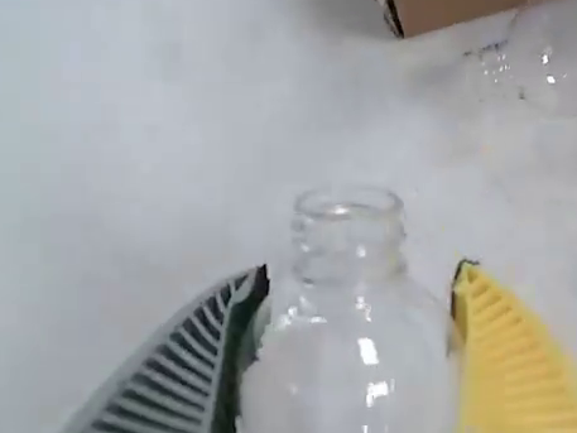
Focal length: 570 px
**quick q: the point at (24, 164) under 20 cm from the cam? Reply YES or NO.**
NO.

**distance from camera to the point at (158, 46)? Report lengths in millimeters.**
Around 244 mm.

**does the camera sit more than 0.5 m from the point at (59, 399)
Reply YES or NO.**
NO.

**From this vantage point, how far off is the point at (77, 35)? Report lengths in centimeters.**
Around 25.8 cm.

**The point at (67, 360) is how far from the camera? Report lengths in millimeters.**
Around 226 mm.

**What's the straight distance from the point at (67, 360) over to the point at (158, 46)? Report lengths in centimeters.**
Around 13.1 cm.

